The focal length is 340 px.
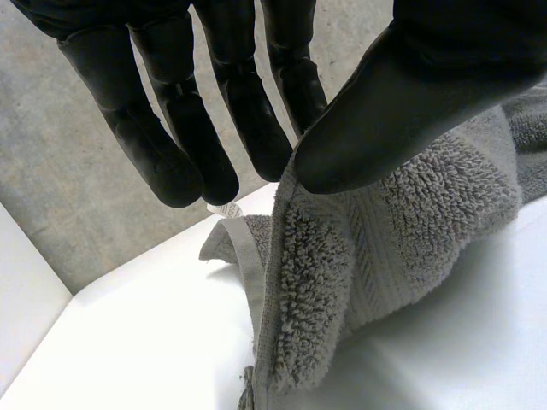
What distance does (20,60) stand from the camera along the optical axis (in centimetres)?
60.3

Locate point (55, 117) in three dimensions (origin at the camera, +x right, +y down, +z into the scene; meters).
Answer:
(-0.427, -0.177, 0.651)

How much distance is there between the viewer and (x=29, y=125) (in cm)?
64.5

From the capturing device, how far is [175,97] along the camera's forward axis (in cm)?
14.8

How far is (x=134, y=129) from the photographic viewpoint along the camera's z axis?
0.13 meters

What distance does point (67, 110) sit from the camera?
65.3cm

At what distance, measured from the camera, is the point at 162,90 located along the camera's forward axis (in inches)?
5.82

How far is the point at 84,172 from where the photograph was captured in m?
0.70

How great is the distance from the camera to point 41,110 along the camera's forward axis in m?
0.64

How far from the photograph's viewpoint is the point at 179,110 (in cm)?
14.9
